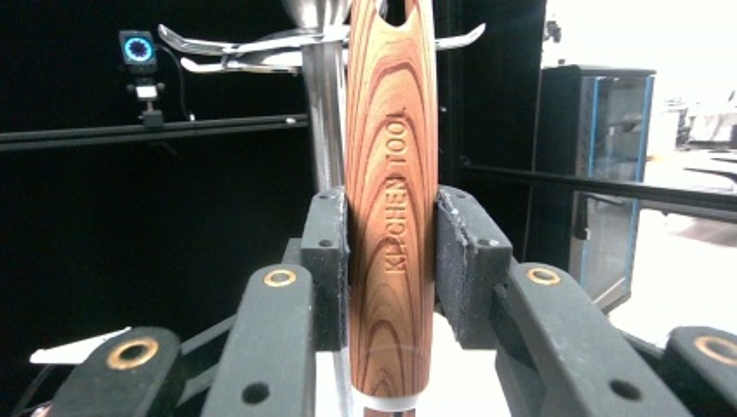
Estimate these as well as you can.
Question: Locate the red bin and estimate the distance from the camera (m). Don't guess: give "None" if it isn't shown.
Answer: None

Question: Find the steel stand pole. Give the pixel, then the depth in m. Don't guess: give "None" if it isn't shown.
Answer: (320, 112), 0.166 metres

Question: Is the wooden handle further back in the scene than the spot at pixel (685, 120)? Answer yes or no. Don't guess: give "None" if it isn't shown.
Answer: no

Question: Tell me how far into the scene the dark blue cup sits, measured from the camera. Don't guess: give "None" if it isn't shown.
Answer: None

